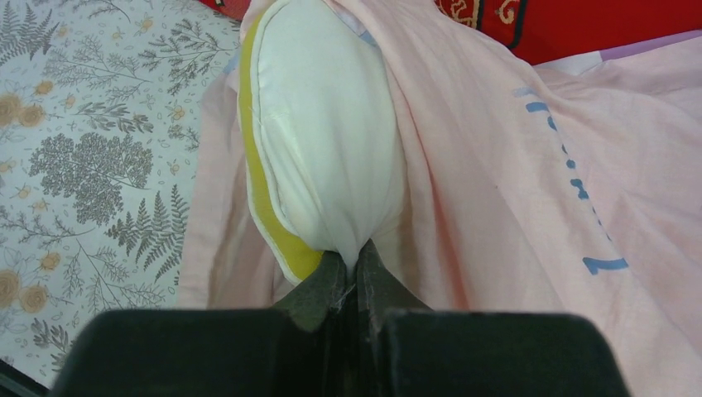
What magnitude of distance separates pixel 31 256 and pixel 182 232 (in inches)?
6.70

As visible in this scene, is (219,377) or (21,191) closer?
(219,377)

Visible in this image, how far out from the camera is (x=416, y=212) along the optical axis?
0.15 metres

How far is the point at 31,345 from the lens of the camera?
35.0 cm

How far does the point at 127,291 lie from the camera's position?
0.35 metres

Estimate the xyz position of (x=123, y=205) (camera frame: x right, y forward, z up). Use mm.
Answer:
(-246, 379, -3)

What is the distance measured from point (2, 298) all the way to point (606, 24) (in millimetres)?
594

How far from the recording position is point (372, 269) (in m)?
0.10

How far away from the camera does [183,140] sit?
39.2 centimetres

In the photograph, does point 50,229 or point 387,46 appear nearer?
point 387,46

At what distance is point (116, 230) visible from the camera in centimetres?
37.2

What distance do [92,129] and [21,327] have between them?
0.718ft

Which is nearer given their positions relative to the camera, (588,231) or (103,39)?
(588,231)

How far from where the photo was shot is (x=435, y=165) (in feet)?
0.53

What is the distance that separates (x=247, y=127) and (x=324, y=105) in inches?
1.36

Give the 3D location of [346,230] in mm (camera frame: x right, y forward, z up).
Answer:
(-3, 127, -10)

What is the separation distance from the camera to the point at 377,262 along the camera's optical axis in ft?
0.37

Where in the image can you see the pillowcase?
[513, 208]
